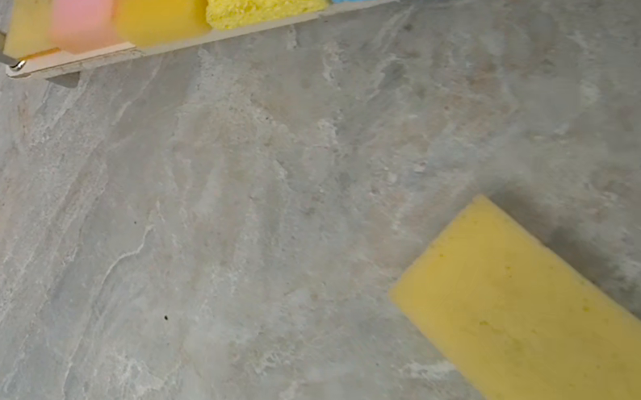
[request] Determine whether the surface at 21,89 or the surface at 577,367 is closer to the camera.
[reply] The surface at 577,367.
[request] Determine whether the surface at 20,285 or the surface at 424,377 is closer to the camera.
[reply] The surface at 424,377.
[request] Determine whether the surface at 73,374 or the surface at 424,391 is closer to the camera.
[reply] The surface at 424,391.
